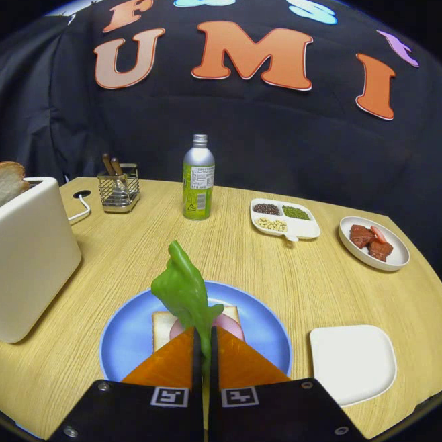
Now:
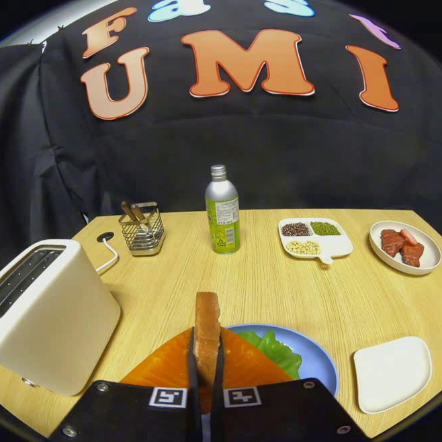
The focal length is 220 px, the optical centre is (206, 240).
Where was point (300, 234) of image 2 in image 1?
[270, 213]
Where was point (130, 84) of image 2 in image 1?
[138, 60]
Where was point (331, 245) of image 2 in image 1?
[299, 227]
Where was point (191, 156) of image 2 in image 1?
[178, 132]
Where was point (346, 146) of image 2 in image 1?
[332, 143]
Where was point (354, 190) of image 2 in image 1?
[332, 186]
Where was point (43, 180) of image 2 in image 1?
[34, 138]
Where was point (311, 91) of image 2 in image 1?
[308, 87]
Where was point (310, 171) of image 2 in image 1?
[291, 161]
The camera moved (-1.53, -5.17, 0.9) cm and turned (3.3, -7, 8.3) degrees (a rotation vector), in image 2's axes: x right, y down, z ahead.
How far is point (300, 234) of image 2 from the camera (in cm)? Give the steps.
In image 1: (270, 213)
Lens distortion: too large to triangulate
Depth by eye ≈ 46.8 cm
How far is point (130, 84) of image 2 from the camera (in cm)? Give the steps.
In image 1: (138, 60)
Lens distortion: too large to triangulate
Depth by eye ≈ 52.2 cm
